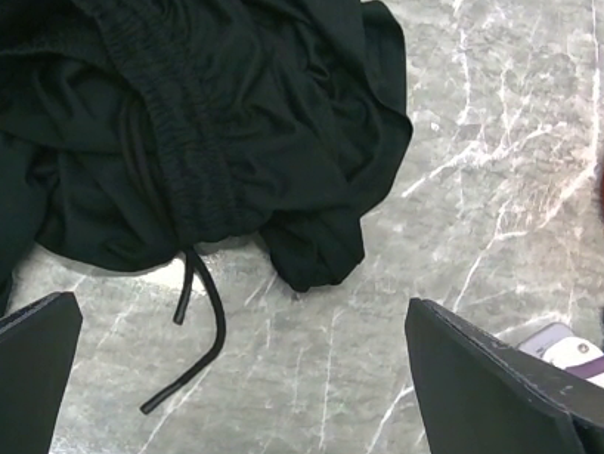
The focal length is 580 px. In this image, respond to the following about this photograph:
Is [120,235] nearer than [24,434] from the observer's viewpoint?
No

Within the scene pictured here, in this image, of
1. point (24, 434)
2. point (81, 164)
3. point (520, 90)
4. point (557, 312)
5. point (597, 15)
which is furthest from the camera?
point (597, 15)

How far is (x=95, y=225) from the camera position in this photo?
35.6 cm

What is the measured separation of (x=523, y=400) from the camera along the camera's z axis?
3.35 inches

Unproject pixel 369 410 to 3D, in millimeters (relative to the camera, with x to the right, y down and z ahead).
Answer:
(49, 132, 419)

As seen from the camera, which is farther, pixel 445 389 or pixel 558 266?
pixel 558 266

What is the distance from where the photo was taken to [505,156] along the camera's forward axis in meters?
0.49

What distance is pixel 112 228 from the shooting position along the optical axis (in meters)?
0.36

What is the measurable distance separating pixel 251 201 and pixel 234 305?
0.09m

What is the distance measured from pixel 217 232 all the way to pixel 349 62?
0.16 meters

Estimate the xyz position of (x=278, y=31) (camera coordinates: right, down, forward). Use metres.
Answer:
(-0.018, -0.143, 0.426)

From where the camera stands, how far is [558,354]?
12.37 inches

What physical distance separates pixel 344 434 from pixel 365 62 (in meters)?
0.27

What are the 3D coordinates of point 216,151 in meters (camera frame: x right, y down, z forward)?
(-0.055, -0.048, 0.366)

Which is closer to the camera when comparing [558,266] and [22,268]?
[22,268]

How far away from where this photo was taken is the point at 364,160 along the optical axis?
436 mm

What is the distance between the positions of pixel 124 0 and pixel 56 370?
0.31 m

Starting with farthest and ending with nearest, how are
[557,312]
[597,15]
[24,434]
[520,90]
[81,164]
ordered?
[597,15] > [520,90] > [557,312] > [81,164] > [24,434]

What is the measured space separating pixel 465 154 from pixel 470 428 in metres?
0.40

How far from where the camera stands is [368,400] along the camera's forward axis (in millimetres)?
420

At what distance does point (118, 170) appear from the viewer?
360mm

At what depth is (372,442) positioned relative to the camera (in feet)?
1.36

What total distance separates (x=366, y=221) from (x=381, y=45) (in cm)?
14.2
